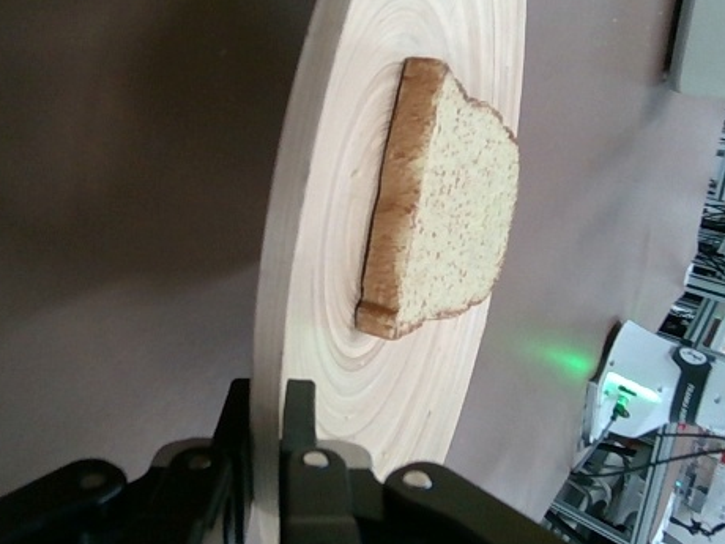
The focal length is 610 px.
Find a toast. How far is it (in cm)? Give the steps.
Location: (445, 216)
Edges: (423, 324), (465, 91)
Size in the image = sqrt((465 - 423)^2 + (324 - 91)^2) = 237 px
True size: about 10.1 cm
Distance from the camera = focal length * true size / size in the image = 610 * 10.1 / 237 = 26.0 cm
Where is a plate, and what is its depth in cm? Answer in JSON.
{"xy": [432, 44], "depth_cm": 25.2}
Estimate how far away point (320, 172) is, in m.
0.194
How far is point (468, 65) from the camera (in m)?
0.287
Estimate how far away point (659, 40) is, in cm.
81.5
